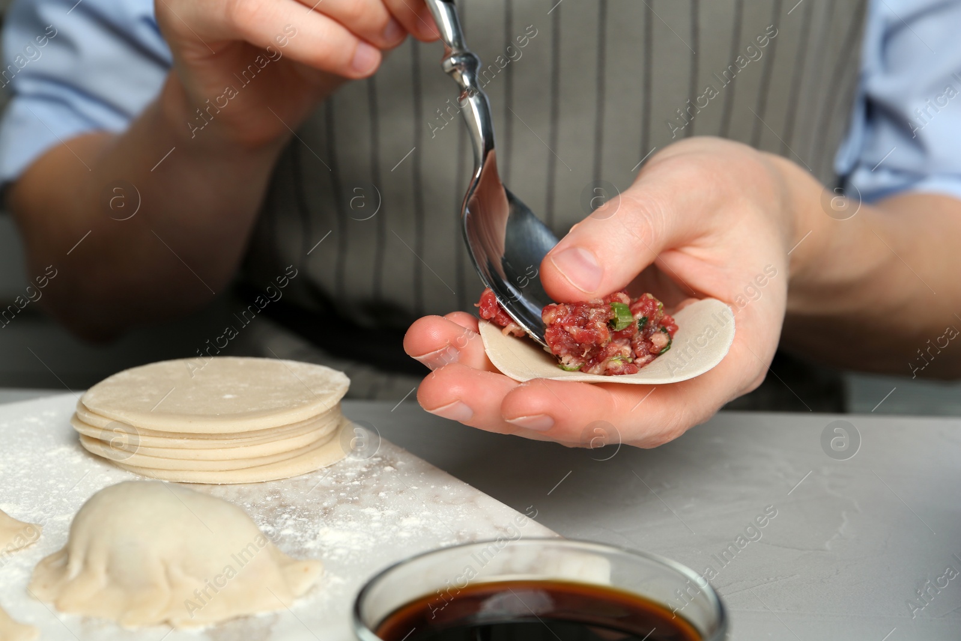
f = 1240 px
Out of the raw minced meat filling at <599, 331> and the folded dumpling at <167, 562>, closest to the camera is the folded dumpling.
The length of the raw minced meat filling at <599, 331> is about 6 cm.
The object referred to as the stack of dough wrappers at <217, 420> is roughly 9 cm long.
